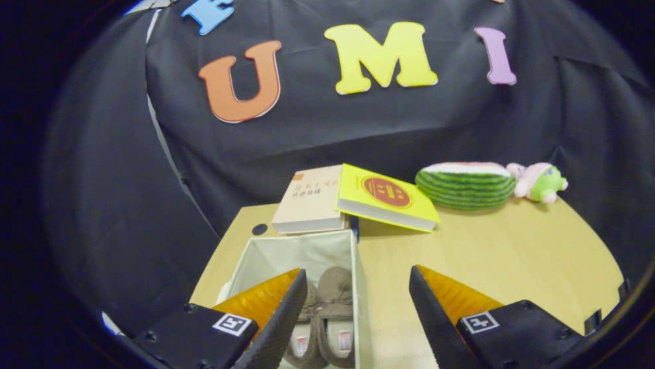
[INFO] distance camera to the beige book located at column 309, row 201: 52.6 cm
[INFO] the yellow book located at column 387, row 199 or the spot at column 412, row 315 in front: The spot at column 412, row 315
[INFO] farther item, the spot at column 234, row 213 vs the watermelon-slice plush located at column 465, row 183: The spot at column 234, row 213
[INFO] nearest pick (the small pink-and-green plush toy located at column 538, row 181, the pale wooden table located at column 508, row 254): The pale wooden table
